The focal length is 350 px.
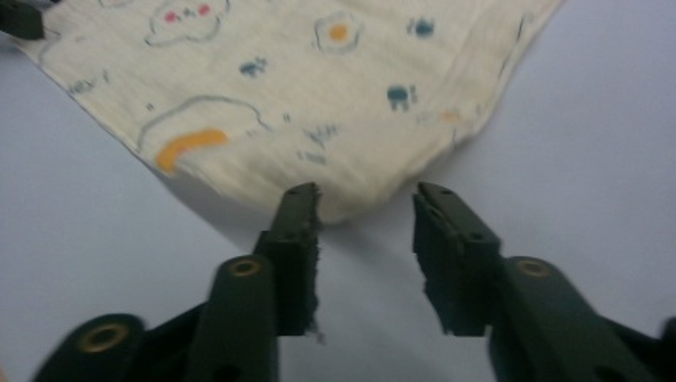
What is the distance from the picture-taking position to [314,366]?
0.129 meters

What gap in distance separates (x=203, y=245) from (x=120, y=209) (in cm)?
5.2

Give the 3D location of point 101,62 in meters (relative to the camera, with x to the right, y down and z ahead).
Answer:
(-0.150, -0.082, 0.219)

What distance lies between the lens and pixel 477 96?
17.1cm

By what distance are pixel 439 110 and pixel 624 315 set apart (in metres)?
0.110

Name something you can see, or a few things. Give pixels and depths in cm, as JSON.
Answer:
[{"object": "cloth", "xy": [319, 96], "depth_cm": 18.4}, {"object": "mat", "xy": [354, 89], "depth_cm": 18.3}]

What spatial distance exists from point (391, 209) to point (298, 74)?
9.6 cm

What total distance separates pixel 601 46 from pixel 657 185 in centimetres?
7.9

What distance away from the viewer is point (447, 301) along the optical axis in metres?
0.076

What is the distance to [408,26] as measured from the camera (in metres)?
0.197

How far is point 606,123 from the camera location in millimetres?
158

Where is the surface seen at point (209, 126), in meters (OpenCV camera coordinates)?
(-0.068, -0.034, 0.184)

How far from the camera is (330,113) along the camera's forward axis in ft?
0.586

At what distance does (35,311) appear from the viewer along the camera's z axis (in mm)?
155

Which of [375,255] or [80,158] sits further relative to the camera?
[80,158]

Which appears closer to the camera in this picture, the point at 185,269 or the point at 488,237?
the point at 488,237

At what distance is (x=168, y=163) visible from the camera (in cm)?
17.4

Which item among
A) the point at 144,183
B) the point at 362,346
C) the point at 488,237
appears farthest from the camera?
the point at 144,183
